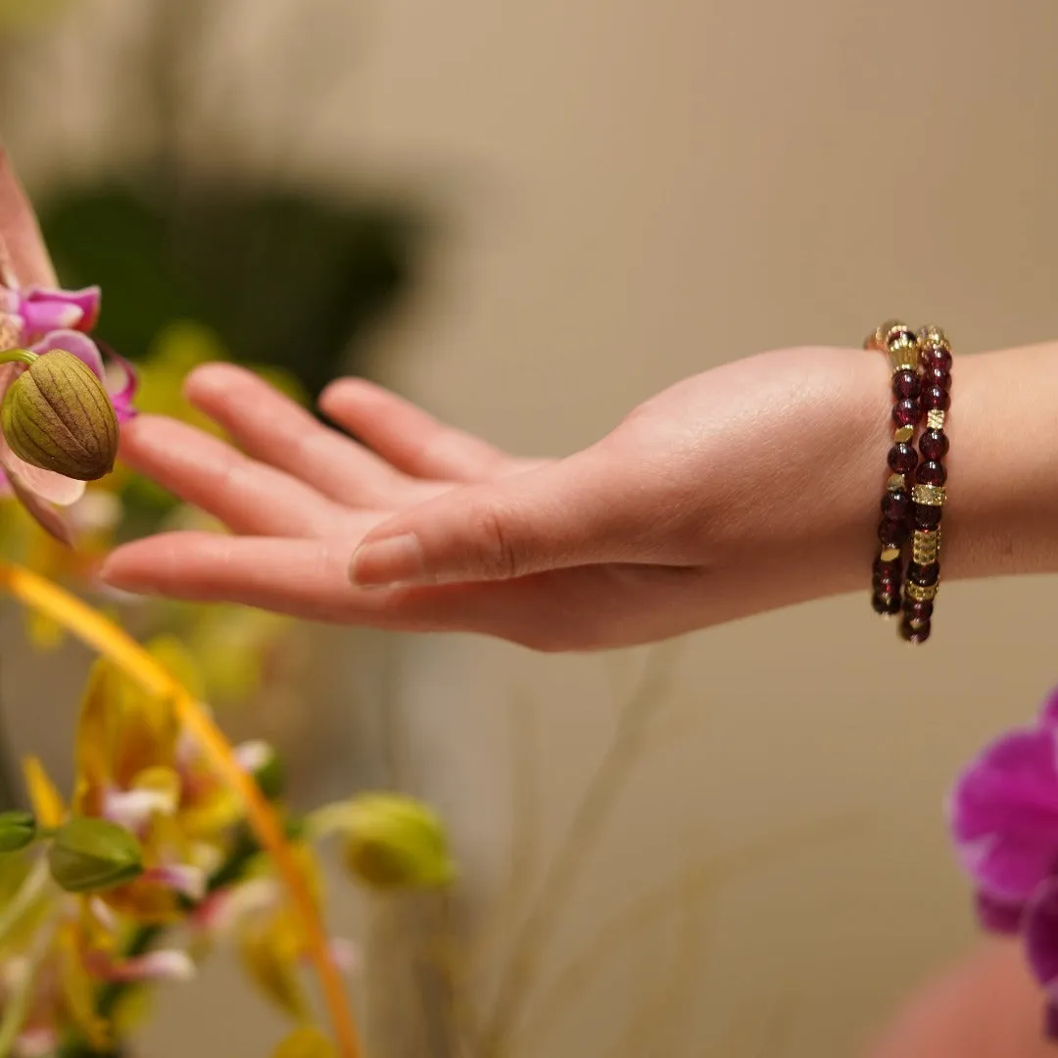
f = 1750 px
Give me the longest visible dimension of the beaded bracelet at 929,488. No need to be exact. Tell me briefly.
Maybe 6 cm.
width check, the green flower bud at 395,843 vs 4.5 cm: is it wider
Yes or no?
no
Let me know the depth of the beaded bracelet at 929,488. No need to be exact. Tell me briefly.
About 36 cm from the camera.
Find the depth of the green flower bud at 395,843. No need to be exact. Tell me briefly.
35 cm, roughly.
